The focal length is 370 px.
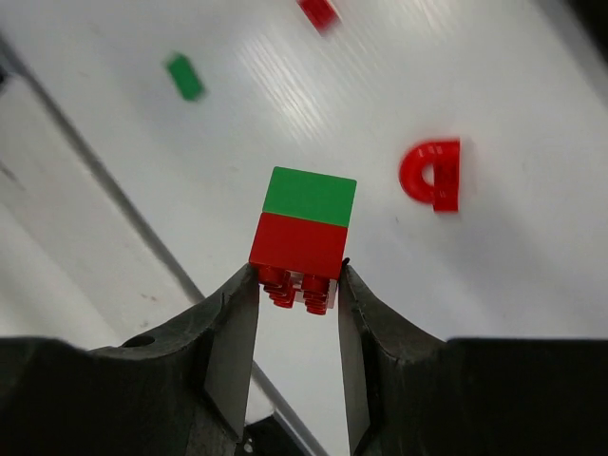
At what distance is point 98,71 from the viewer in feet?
1.040

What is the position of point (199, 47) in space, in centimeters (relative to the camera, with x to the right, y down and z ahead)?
(-8.6, -13.7, 28.4)

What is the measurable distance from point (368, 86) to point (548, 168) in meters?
0.130

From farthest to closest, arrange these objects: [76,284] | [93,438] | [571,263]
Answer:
[76,284], [571,263], [93,438]

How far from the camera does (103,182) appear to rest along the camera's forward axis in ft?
1.152

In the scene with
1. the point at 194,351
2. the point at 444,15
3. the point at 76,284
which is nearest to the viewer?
the point at 194,351

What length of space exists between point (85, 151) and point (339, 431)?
0.362 meters

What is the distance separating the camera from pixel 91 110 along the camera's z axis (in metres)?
0.331

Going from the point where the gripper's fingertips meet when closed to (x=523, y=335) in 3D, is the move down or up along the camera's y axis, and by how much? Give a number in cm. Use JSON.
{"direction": "down", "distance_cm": 6.3}

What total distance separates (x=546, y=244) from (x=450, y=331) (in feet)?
0.313

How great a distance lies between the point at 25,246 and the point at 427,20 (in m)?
0.476

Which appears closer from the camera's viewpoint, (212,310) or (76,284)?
(212,310)

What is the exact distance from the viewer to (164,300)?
1.207ft

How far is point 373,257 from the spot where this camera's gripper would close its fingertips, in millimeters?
154

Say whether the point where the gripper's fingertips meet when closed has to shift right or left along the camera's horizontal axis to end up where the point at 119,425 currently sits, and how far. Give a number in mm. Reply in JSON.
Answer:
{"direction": "left", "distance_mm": 20}

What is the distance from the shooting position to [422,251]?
11.02 inches

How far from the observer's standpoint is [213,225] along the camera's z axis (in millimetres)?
329

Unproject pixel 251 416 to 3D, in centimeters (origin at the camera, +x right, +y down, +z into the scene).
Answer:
(-6.2, 19.6, 38.1)

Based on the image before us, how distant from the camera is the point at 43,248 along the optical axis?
1.359 ft

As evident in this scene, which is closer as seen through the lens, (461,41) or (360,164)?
(461,41)

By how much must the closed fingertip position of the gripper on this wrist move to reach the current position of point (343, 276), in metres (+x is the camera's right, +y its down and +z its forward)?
(0.016, -0.001, -0.024)

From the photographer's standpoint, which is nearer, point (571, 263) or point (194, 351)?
point (194, 351)

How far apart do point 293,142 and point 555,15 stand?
7.11 inches

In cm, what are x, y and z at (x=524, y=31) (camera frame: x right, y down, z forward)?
(12.7, -11.6, 22.0)

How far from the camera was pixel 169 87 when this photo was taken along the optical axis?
0.301 m

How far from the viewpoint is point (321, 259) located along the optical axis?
12.7 centimetres

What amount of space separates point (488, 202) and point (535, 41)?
4.00 inches
